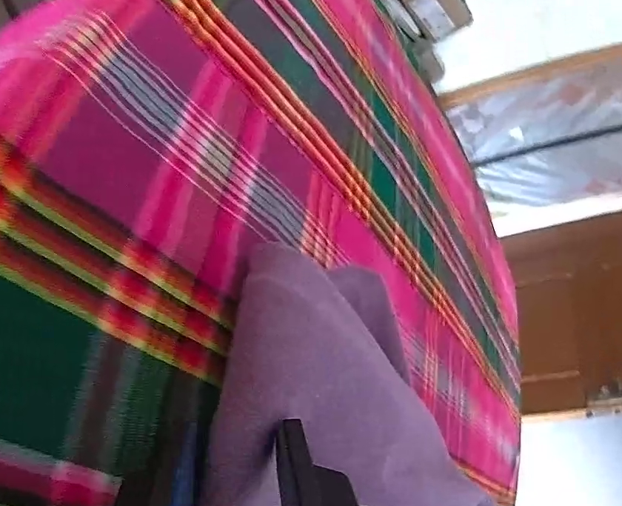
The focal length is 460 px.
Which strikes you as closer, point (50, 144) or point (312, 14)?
point (50, 144)

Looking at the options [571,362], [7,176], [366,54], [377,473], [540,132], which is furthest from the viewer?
[540,132]

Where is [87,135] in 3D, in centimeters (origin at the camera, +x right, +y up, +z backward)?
(-6.5, 3.7, -12.1)

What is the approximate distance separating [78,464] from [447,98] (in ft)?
5.30

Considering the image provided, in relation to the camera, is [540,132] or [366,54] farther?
[540,132]

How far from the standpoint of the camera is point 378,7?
1.535ft

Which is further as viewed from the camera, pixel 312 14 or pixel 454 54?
pixel 454 54

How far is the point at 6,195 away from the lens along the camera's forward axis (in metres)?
0.10

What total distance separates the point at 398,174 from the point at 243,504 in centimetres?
28.4

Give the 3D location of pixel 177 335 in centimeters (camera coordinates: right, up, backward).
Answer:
(-4.1, -2.5, -13.5)

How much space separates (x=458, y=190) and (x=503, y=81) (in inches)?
43.09

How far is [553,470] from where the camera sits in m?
1.33

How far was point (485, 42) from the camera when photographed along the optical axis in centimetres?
130.7

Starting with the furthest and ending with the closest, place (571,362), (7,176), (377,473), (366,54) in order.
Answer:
(571,362)
(366,54)
(377,473)
(7,176)

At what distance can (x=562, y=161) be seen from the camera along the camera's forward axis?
5.897 feet

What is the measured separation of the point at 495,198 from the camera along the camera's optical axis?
2.05m

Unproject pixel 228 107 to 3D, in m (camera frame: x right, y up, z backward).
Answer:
(-0.033, 0.062, -0.185)

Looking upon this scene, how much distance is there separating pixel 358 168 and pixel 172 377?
0.635ft

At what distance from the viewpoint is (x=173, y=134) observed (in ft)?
0.50

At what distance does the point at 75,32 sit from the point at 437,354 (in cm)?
32.5

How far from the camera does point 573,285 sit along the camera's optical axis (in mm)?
1612

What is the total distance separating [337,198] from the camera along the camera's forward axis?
0.25 m

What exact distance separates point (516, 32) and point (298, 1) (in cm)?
130.9
